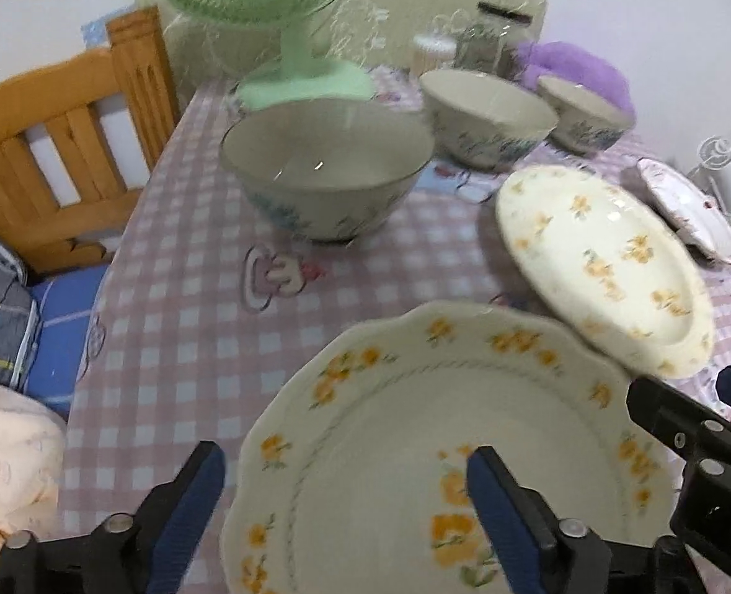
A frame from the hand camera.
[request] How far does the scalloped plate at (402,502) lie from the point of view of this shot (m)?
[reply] 0.147 metres.
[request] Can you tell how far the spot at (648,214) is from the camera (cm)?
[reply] 27.6 centimetres.
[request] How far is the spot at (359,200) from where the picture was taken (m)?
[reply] 0.186 metres.
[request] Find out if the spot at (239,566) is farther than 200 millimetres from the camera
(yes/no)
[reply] No.
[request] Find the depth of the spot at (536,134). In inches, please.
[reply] 10.5 inches.
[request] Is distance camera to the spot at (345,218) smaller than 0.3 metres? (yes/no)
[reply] Yes.
